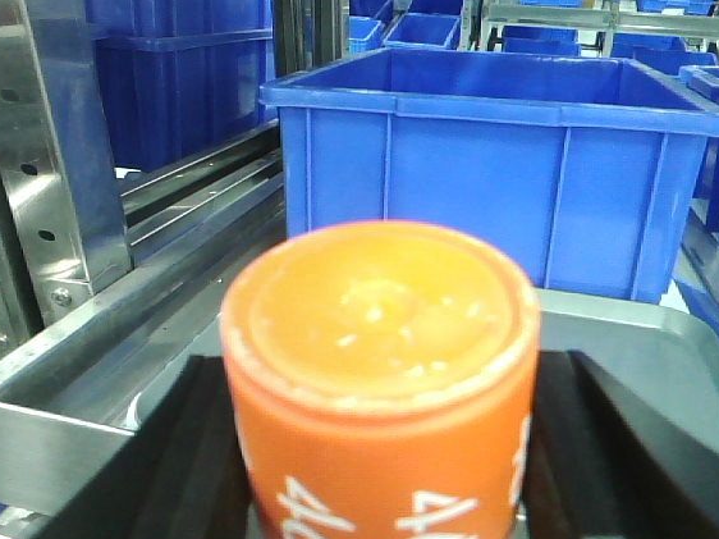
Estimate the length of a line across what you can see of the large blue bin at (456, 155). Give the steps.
Physical span ≈ 32.5 cm
Endpoints: (280, 130), (693, 190)
Apparent span = √((693 - 280)² + (190 - 130)²) = 417 px
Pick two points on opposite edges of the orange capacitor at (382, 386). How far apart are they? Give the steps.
Physical span ≈ 4.1 cm
Endpoints: (229, 386), (534, 386)
Apparent span = 534 - 229 = 305 px
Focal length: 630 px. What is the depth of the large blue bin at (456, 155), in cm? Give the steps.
Depth = focal length × physical span / apparent span = 630 × 32.5 / 417 = 49.1 cm
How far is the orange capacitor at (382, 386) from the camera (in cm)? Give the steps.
Depth = focal length × physical span / apparent span = 630 × 4.1 / 305 = 8.5 cm
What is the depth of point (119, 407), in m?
0.447
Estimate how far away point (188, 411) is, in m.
0.096
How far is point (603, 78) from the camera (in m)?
0.873
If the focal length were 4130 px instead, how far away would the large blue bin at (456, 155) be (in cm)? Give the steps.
Depth = focal length × physical span / apparent span = 4130 × 32.5 / 417 = 321.9 cm
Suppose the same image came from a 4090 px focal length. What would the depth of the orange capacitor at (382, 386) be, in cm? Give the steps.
Depth = focal length × physical span / apparent span = 4090 × 4.1 / 305 = 55.0 cm
